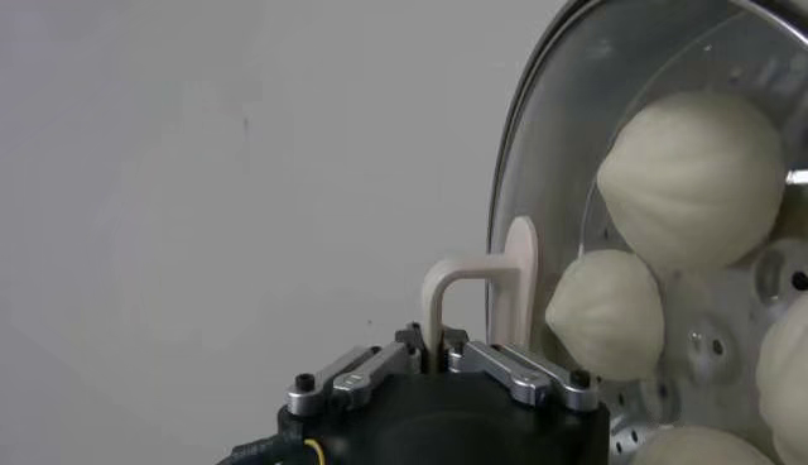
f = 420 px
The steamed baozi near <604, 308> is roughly 6.5 centimetres across.
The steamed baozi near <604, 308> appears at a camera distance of 23.4 centimetres.
